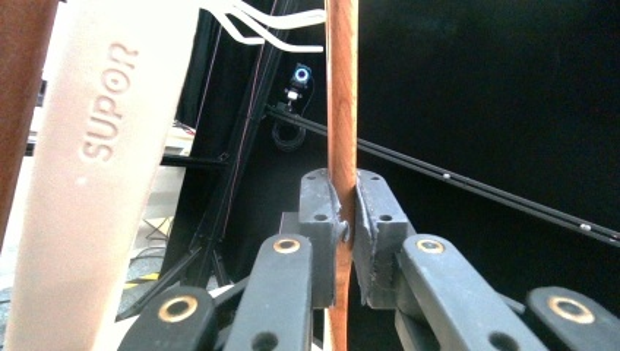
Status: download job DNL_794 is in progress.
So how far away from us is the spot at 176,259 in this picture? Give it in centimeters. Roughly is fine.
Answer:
The depth is 144 centimetres.
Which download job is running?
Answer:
The download job in progress is DNL_794.
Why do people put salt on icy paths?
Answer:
Salt lowers the freezing point of water, which helps the ice melt.
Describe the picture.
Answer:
A grey robot gripper holds a thin wooden stick upright beside a beige piece marked SUPOR, with a black backdrop and dark metal frame behind.
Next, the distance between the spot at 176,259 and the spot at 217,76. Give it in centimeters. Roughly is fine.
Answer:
I'd say 83 centimetres.
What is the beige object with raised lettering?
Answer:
A flat beige piece, possibly a kitchen utensil
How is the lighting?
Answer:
Bright at left, dark background elsewhere
